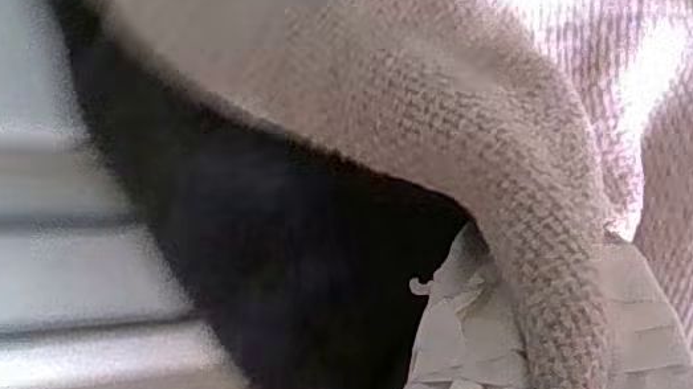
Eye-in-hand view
### Ranking the spot at column 685, row 154 and the spot at column 25, row 303 by distance from the camera, which comes out farther?
spot at column 25, row 303

### Find out if the spot at column 54, row 195 is farther than 780 mm from the camera
no

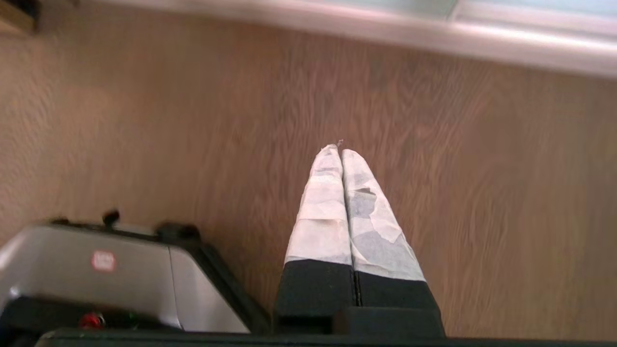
### Ranking the spot at column 74, row 46 and the spot at column 478, row 93 by distance from the camera, which comes out farther?
spot at column 74, row 46

### Find out if the spot at column 532, row 194 is farther than 300 mm from the camera
yes

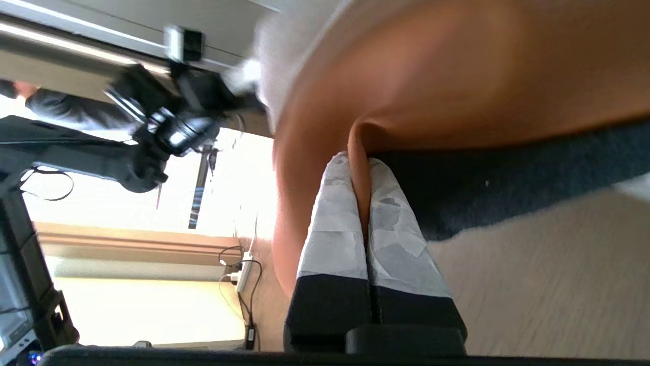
### Ranking the spot at column 220, row 325 and the spot at column 556, row 255 by distance from the camera, which comes out farther?
spot at column 220, row 325

### Find out if the spot at column 175, row 310 is farther than 600 mm from the camera
yes

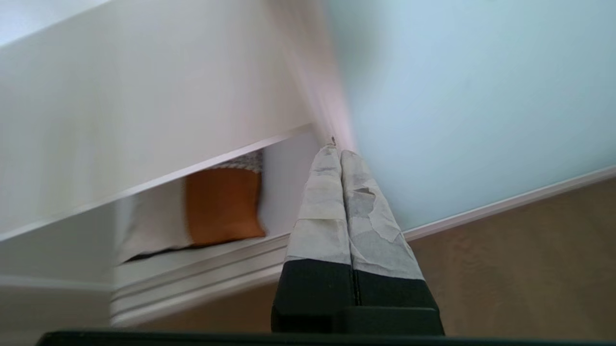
### Ranking the spot at column 80, row 102 and the spot at column 494, row 281 by distance from the camera, which comes out farther?
spot at column 494, row 281

### Find out if the spot at column 275, row 265 is farther than 2000 mm from the camera
no

